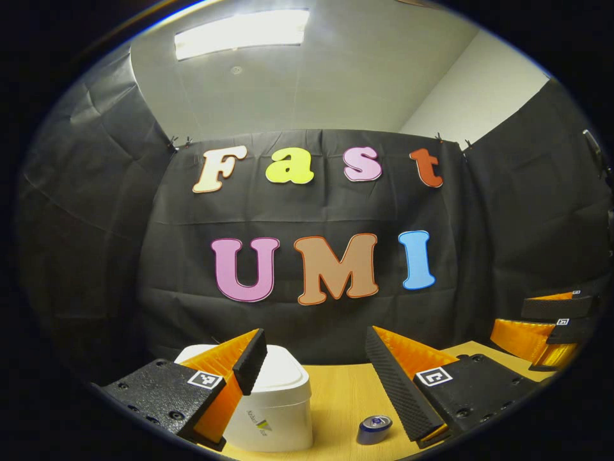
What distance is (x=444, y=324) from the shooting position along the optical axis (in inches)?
25.25

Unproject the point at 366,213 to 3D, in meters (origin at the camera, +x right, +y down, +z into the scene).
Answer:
(0.247, -0.080, 0.807)

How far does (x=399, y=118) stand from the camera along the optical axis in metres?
1.88

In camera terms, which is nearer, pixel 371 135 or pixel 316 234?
pixel 316 234

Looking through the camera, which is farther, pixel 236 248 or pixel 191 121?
pixel 191 121

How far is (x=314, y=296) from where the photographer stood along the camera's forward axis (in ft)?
2.41

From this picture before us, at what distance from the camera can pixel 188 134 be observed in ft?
7.00

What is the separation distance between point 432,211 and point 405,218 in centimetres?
14.2

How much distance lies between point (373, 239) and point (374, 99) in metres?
1.93

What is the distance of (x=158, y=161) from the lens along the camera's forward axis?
31.72 inches

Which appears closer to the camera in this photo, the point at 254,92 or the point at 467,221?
the point at 467,221

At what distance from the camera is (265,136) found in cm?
101.2

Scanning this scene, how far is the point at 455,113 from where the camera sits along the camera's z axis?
992 millimetres

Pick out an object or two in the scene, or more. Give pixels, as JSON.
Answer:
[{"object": "white desktop bin", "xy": [274, 403]}, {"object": "blue pop can", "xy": [373, 429]}, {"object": "wooden table", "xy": [335, 391]}]

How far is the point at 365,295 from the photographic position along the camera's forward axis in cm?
74.3

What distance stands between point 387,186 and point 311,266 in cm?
52.0

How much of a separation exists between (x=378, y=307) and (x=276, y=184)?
744 millimetres

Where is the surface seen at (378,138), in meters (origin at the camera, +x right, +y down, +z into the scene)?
(0.390, -0.576, 0.957)
